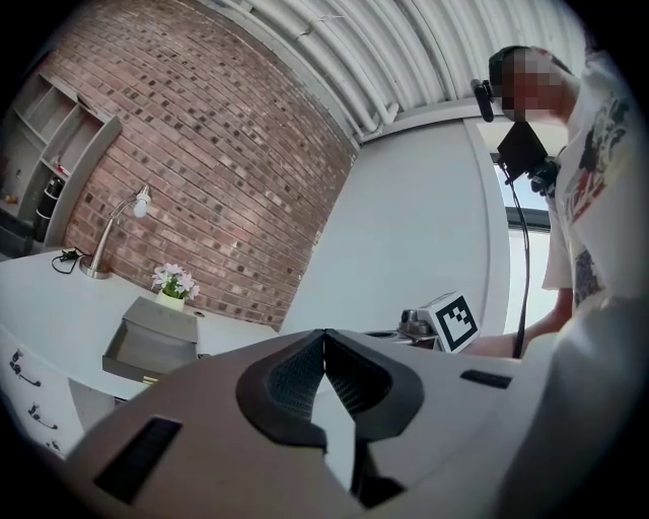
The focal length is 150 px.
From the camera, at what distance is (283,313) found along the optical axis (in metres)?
1.043

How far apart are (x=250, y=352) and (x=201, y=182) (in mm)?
886

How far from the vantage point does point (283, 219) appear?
0.966m

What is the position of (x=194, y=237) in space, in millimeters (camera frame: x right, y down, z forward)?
(-634, -90, 622)

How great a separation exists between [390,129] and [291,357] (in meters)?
1.813

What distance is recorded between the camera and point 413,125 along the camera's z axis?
1.030 meters

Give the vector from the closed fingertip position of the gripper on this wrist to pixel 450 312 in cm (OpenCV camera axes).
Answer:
(14.3, 1.4, 3.4)

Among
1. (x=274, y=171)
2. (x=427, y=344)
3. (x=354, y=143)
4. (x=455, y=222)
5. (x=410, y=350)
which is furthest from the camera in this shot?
(x=354, y=143)

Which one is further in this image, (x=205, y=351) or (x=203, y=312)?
(x=203, y=312)

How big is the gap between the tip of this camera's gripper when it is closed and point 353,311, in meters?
0.755

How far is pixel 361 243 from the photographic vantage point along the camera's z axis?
3.149 feet

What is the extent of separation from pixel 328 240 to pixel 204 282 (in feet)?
2.759

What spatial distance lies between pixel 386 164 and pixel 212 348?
160.0cm

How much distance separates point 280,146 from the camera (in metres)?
0.870

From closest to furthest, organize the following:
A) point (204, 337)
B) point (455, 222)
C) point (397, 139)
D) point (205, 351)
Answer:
1. point (205, 351)
2. point (204, 337)
3. point (455, 222)
4. point (397, 139)

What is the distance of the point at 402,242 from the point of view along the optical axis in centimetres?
79.1

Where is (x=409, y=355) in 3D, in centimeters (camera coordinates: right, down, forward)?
(4.5, 5.1, 6.5)

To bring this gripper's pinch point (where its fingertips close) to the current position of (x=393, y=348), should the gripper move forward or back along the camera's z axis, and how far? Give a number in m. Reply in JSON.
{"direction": "back", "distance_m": 0.036}

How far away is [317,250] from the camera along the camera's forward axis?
1154 mm

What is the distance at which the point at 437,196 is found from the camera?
749 millimetres

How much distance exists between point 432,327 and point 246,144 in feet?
3.595

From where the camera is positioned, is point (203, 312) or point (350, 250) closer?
point (203, 312)

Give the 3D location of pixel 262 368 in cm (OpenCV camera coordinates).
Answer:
(-2.8, 5.1, 5.8)

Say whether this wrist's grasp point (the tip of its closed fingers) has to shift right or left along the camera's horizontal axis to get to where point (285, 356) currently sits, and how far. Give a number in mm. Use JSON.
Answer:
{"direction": "left", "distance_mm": 27}

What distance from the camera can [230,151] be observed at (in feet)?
2.203

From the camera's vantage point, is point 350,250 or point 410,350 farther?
point 350,250

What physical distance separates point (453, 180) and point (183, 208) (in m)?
1.496
